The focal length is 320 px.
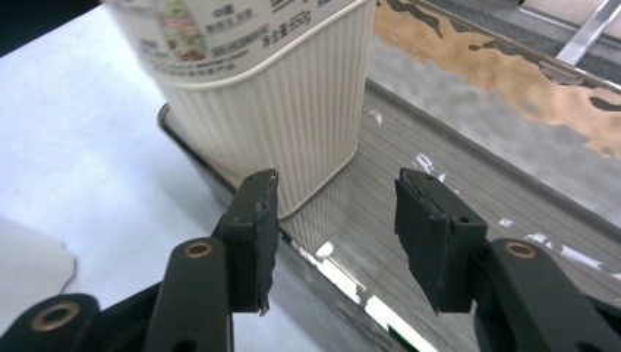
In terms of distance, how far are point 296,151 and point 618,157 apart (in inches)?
6.46

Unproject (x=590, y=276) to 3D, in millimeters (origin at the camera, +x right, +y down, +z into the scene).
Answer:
(154, 55, 173)

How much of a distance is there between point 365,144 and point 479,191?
79 millimetres

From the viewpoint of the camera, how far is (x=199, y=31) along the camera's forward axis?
80 millimetres

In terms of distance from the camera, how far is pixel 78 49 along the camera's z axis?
295 millimetres

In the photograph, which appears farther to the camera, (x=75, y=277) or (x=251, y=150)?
(x=75, y=277)

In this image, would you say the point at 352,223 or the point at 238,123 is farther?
the point at 352,223

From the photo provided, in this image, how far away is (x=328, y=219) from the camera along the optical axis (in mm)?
198

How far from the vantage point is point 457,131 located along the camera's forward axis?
22.5 centimetres

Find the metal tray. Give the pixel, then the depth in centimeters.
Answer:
[469, 184], 20.5 centimeters

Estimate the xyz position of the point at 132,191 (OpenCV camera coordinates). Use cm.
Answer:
(-12.1, 1.1, 21.6)

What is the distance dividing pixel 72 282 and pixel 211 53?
181 millimetres

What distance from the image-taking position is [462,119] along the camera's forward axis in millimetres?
217

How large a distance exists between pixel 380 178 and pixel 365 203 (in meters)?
0.021

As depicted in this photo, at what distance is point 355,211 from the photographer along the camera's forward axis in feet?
0.656

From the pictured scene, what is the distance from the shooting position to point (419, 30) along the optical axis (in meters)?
0.194

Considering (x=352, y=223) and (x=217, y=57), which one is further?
(x=352, y=223)

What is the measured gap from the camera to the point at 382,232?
19.2 centimetres
